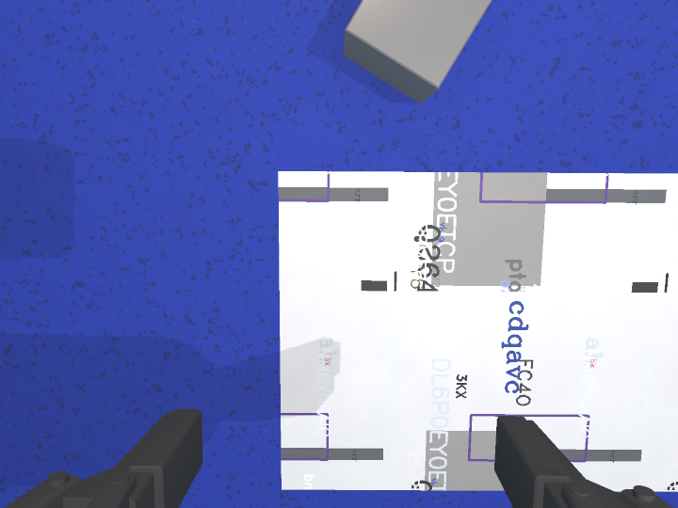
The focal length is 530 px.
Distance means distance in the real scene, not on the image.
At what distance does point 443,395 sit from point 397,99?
18.9 centimetres

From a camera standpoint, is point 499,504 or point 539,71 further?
point 499,504

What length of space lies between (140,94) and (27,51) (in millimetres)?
70

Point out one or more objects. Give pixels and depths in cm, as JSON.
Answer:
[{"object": "box", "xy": [411, 40], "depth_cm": 25.8}]

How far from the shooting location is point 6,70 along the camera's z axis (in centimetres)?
31.5

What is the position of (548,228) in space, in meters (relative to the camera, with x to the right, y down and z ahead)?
(0.130, -0.016, 0.329)

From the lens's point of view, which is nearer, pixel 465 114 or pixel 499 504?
pixel 465 114

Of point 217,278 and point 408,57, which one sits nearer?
point 408,57

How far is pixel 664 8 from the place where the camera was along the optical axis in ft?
1.02

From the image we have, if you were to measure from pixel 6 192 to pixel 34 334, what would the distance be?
3.57 inches

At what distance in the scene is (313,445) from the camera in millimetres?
349

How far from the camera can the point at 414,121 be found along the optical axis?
0.32 m

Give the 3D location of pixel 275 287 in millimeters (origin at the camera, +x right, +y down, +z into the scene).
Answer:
(-40, 21, 334)

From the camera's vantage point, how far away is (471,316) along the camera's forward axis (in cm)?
33.7

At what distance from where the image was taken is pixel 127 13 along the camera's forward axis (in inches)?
12.23

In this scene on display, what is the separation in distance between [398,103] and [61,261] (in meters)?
0.23

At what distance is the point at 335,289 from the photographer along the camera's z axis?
13.16 inches

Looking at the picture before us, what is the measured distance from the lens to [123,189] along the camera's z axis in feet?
1.07
